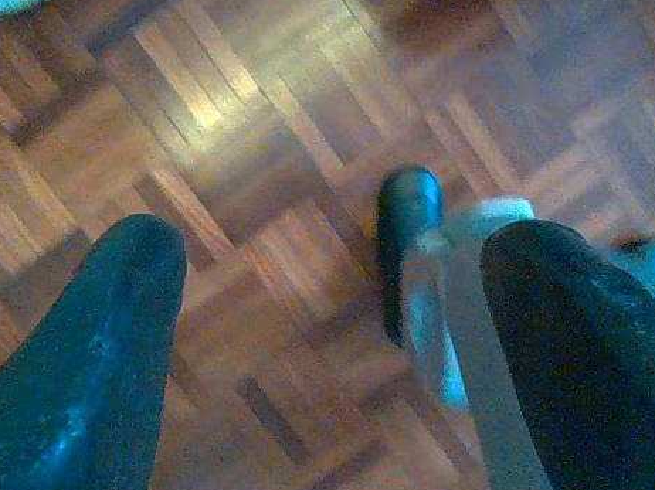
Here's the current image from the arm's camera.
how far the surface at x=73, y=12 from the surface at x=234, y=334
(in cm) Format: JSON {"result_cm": 40.1}
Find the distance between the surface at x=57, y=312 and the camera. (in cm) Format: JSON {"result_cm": 6.8}
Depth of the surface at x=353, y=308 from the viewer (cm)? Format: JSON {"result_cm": 66.4}
